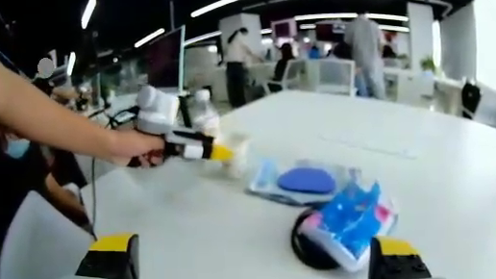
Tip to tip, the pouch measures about 11 centimetres.
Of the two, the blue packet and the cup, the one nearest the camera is the blue packet.
